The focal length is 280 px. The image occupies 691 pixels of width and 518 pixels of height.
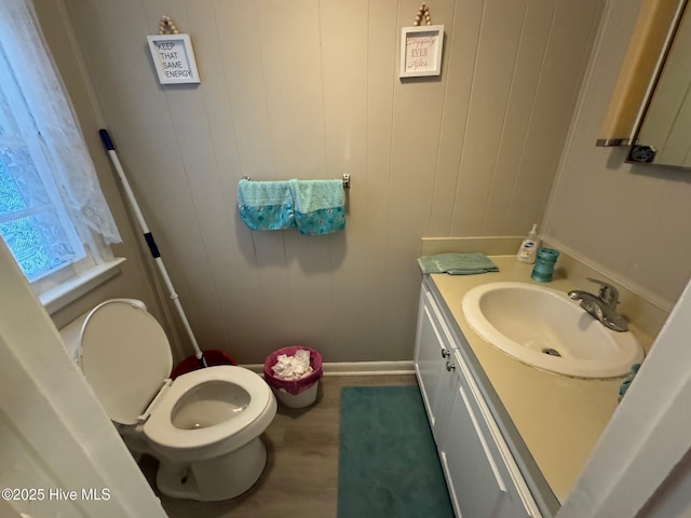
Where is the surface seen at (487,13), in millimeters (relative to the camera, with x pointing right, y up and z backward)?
(536, 927, -1052)

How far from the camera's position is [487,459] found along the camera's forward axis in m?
0.76

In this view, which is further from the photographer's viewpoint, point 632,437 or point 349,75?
point 349,75

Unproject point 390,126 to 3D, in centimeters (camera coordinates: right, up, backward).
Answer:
(20, 58, -122)

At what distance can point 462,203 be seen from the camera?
4.49ft

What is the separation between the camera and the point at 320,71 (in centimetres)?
114

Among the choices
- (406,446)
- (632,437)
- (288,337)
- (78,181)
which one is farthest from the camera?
(288,337)

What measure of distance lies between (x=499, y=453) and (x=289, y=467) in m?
1.02

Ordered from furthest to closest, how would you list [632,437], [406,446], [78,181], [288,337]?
[288,337]
[406,446]
[78,181]
[632,437]

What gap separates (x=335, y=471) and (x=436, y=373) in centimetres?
65

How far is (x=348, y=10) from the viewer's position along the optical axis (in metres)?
1.05

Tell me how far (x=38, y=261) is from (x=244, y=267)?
29.7 inches

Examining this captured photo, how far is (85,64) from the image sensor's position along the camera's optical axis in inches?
44.1

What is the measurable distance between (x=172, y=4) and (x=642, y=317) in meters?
1.97

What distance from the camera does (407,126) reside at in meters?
1.22

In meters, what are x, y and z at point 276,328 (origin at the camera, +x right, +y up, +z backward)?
(-0.41, -0.41, -1.66)

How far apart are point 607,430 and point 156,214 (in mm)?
1670

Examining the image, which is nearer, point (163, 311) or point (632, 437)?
point (632, 437)

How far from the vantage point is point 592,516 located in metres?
0.35

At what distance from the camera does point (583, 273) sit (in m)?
1.12

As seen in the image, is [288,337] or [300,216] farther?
[288,337]

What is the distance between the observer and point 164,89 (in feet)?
3.78

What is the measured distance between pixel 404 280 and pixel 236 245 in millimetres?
915
